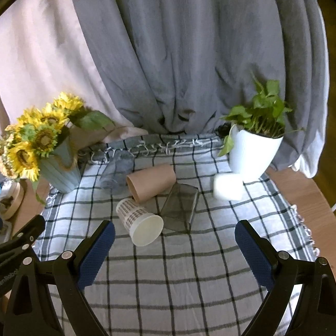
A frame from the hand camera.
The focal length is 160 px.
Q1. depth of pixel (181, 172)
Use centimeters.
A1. 45.6 centimeters

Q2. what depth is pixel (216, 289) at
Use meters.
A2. 0.220 meters

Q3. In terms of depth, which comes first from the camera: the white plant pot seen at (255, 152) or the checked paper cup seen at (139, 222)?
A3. the checked paper cup

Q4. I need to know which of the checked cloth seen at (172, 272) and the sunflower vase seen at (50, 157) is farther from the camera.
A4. the sunflower vase

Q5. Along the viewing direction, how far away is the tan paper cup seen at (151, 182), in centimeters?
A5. 36.2 centimeters

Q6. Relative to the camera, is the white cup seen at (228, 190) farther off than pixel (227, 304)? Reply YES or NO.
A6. YES

